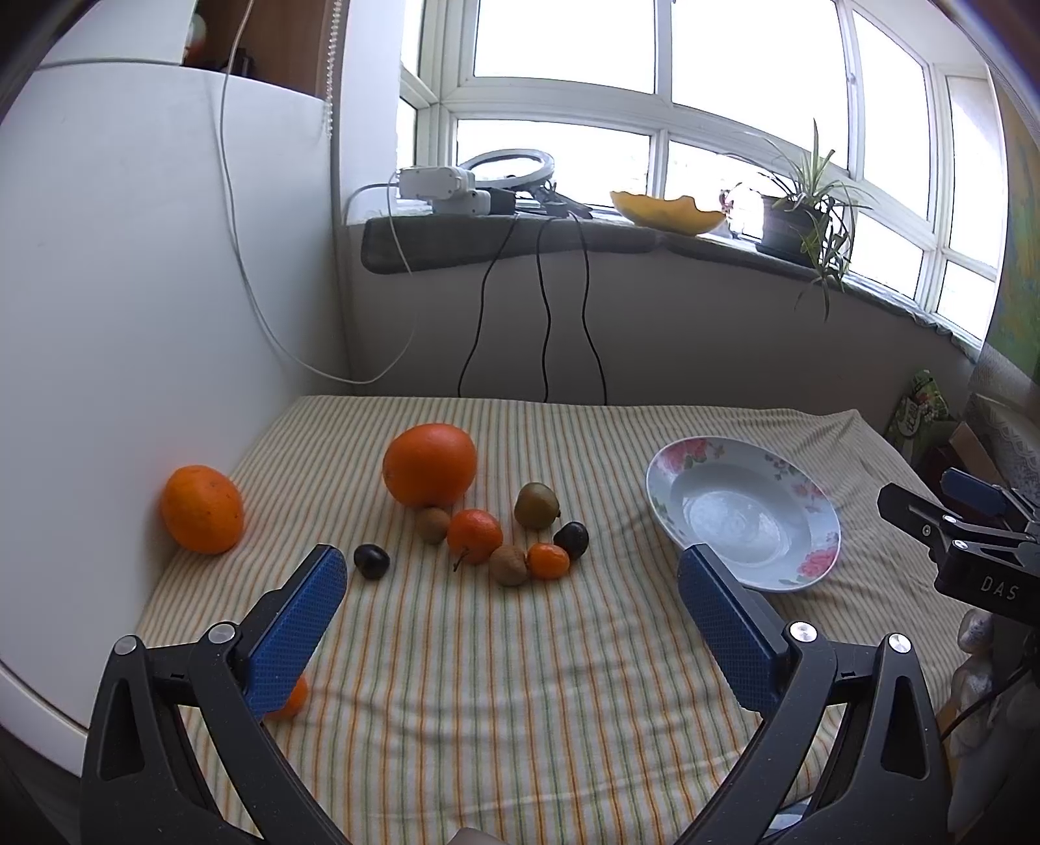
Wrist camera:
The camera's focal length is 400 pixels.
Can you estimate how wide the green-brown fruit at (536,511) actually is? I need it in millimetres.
33
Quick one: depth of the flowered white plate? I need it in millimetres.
315
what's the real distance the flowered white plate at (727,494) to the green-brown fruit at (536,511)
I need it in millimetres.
177
